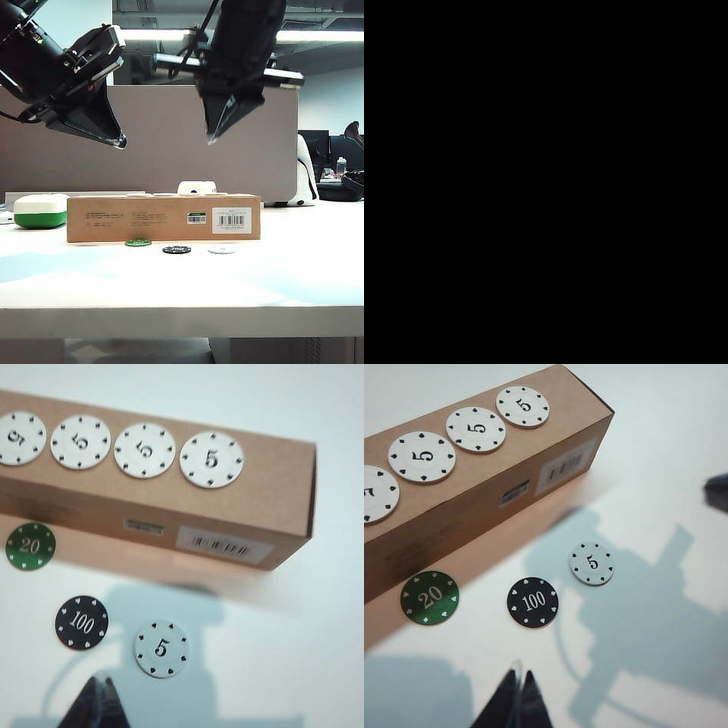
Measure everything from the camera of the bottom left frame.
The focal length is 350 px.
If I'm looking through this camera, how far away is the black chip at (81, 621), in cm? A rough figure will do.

25 cm, roughly.

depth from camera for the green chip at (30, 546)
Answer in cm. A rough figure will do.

Its depth is about 27 cm.

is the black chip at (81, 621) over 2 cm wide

yep

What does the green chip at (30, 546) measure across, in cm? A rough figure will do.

Looks like 4 cm.

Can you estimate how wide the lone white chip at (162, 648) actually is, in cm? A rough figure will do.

My estimate is 4 cm.

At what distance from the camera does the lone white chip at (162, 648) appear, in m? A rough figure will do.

0.25 m or so.

